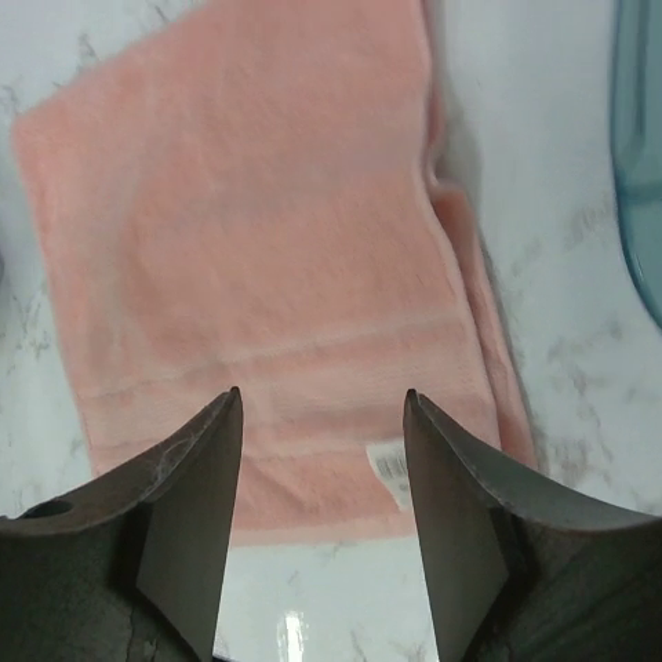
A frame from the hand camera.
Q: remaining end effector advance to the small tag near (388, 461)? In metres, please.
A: 0.066 metres
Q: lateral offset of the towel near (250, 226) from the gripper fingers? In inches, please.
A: left: 1.8 inches
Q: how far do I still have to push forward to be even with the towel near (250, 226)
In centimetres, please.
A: 19.0 centimetres
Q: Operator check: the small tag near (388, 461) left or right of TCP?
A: right
